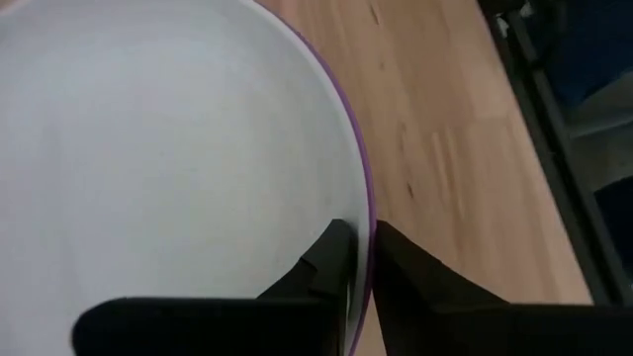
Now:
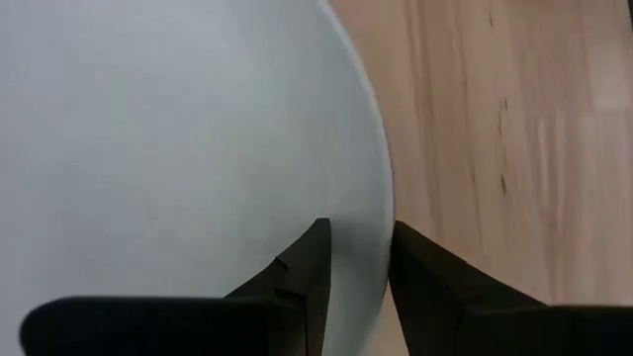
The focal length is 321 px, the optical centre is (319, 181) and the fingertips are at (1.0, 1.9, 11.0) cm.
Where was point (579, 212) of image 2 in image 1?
[477, 203]
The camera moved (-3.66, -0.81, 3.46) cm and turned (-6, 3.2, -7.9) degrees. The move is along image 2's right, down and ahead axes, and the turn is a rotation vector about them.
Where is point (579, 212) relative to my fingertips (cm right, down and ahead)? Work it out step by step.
Same point in image 1: (477, 203)
Lens distortion: small
With the camera's turn undone = (477, 203) rotated by (6, -3.2, 7.9) degrees = (453, 189)
Parallax in x = 453 - 579 = -126 px
Pixels from centre = 453 - 319 = 134 px
Depth = (focal length · move right - pixels from centre · move ahead) / parallax = (321 · (-3.66) - 134 · 3.46) / (-126) = (-1174.86 - 463.64) / (-126) = -1638.5 / (-126) = 13.0 cm
Right of the camera ≈ 10.7 cm
Down from the camera ≈ 1.3 cm
Offset = (right, down, depth) - fingertips = (10.7, 1.3, 13.0) - (1.0, 1.9, 11.0) = (9.7, -0.6, 2.0) cm
Would the fingertips close on that exact spot? no
